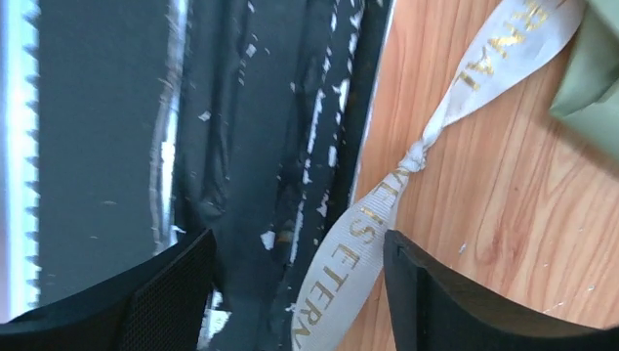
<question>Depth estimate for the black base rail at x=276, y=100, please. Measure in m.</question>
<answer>0.156 meters</answer>
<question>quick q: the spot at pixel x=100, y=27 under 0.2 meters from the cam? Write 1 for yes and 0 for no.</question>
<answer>1</answer>
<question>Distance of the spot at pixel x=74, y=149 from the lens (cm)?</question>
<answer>16.4 centimeters</answer>
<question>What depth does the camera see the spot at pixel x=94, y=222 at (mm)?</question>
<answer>170 millimeters</answer>
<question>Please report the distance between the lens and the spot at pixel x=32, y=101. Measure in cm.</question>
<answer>16.1 centimeters</answer>
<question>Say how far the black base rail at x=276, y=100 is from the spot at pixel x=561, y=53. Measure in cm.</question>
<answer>10.2 centimeters</answer>
